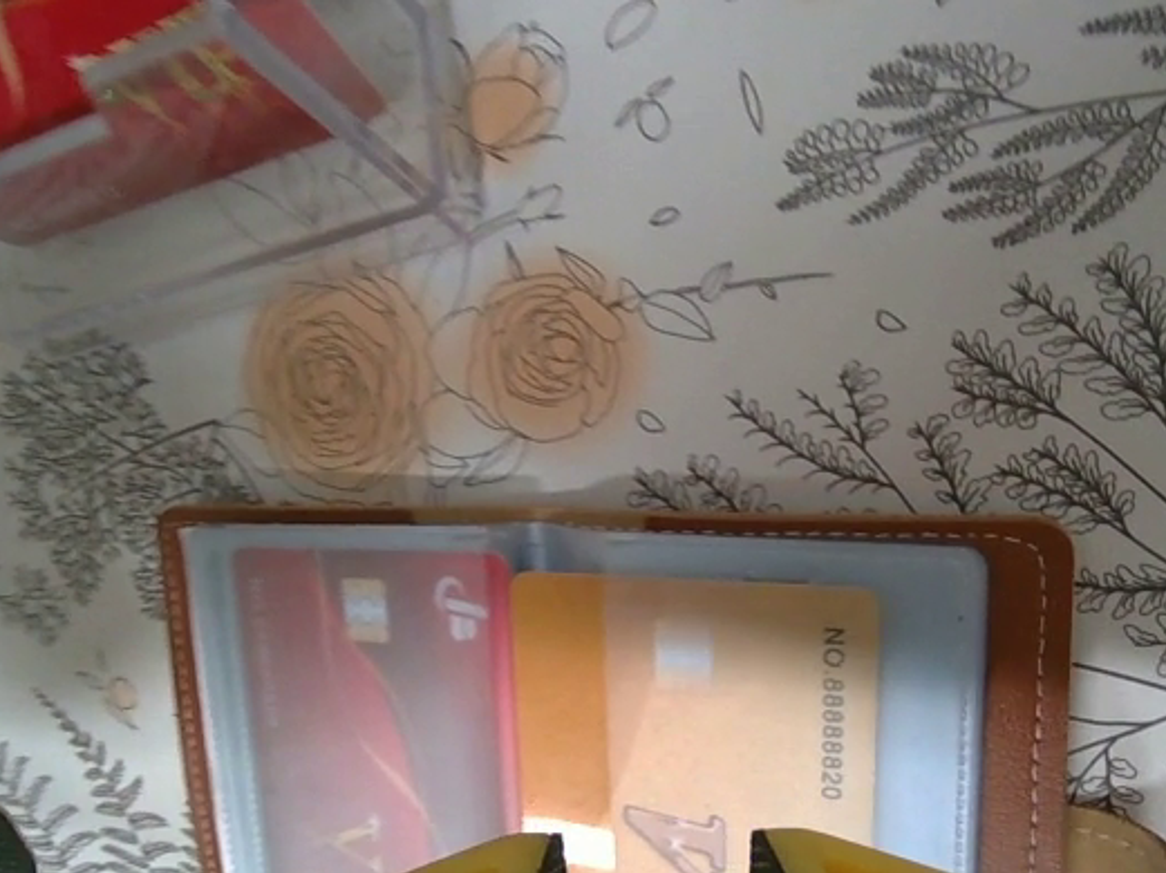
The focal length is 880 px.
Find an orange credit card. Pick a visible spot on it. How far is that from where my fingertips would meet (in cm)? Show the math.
Where the fingertips would meet: at (660, 869), depth ≈ 9.3 cm
Orange credit card: at (694, 715), depth ≈ 12.6 cm
Ahead = object depth − fingertip depth = 12.6 − 9.3 = 3.3 cm
Right of the fingertips ≈ 0.5 cm
Down from the fingertips ≈ -1.0 cm
Straight-line distance = √(ahead² + right² + down²) = √(3.3² + 0.5² + (-1.0)²) = 3.5 cm
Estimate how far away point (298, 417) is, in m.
0.16
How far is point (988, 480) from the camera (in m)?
0.12
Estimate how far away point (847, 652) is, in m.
0.12
